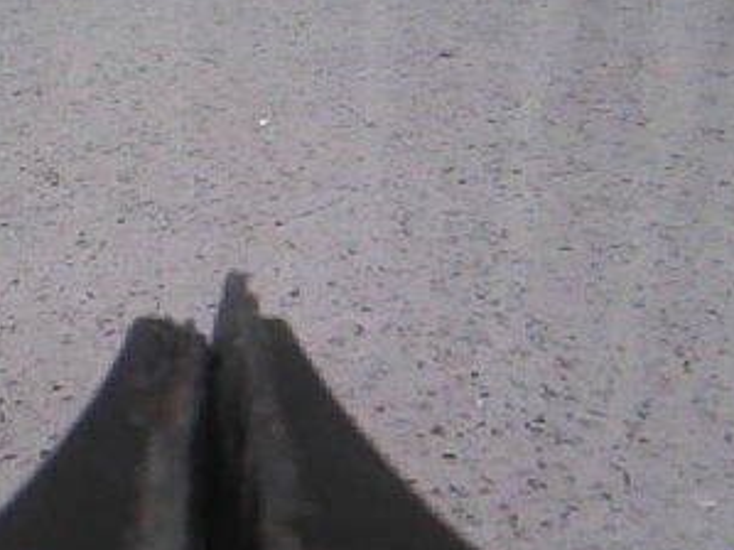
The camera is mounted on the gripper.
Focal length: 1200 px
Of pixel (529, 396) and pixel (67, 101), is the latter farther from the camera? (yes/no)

Yes

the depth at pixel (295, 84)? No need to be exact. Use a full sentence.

Along the camera's viewing axis, pixel (295, 84) is 39 cm out.

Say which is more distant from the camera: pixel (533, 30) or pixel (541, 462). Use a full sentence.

When pixel (533, 30) and pixel (541, 462) are compared by camera distance, the farther is pixel (533, 30).

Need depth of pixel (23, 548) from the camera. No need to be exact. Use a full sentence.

The range from the camera to pixel (23, 548) is 8 cm.

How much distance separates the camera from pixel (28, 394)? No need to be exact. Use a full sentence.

Pixel (28, 394) sits 24 cm from the camera.

